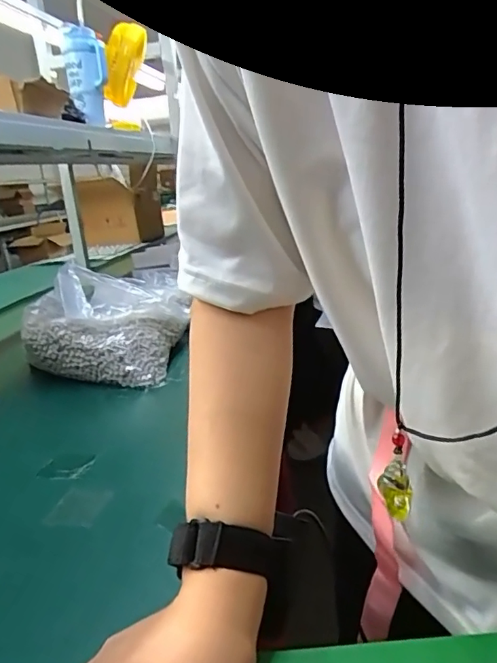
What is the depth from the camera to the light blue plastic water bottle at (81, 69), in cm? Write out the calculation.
Opposite edges: (86, 27), (86, 123)
Actual size across the view ≈ 24.5 cm
Size in pixels = 123 − 27 = 96 px
Focal length ≈ 500 px
Distance = focal length × actual size / size in pixels = 500 × 24.5 / 96 = 127.6 cm
